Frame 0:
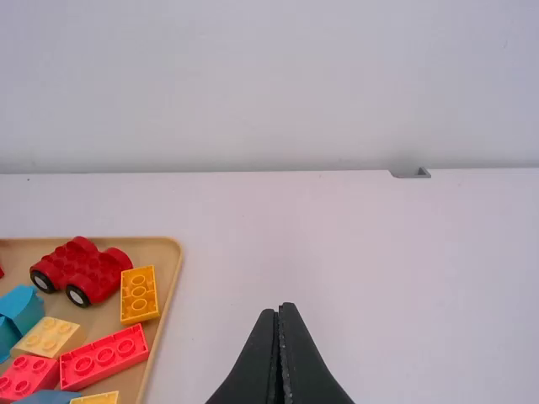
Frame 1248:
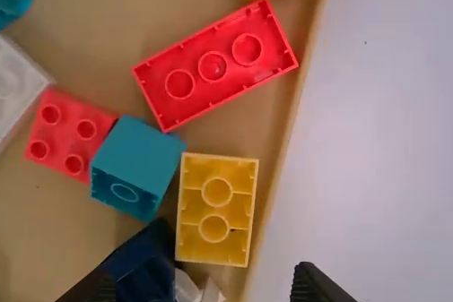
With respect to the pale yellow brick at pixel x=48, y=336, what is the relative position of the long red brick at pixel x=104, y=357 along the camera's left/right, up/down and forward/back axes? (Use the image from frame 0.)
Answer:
Right 51 millimeters, down 14 millimeters, back 7 millimeters
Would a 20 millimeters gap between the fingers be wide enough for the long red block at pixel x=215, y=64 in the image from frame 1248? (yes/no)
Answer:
No
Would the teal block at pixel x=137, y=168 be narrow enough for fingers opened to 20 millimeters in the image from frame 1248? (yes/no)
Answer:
No
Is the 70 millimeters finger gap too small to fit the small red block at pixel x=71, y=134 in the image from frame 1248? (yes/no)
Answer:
No
